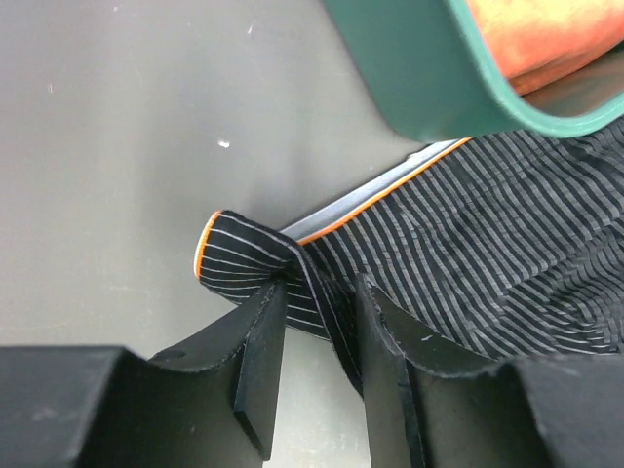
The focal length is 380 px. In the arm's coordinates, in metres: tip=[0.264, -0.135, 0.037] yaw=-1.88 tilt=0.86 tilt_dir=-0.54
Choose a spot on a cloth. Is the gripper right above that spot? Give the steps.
Cloth: at (497, 248)
Where the gripper would land: (318, 282)
Error right in the image ≈ 0.087 m
Error up in the image ≈ 0.011 m
Image right, in the arm's axes = (cos(yaw), sin(yaw)) = (cos(-1.88), sin(-1.88)) = (-0.304, -0.953)
Image up, in the arm's axes = (-sin(yaw), cos(yaw)) = (0.953, -0.304)
Move = error right * image right + error up * image up = 0.087 * (-0.304, -0.953) + 0.011 * (0.953, -0.304) = (-0.016, -0.086) m
Target = tip + move = (0.264, -0.135) + (-0.016, -0.086) = (0.248, -0.221) m
Length of the move = sqrt((-0.016)^2 + (-0.086)^2) = 0.087 m
Lined up (within 0.02 m)? 0.087 >= 0.02, so no
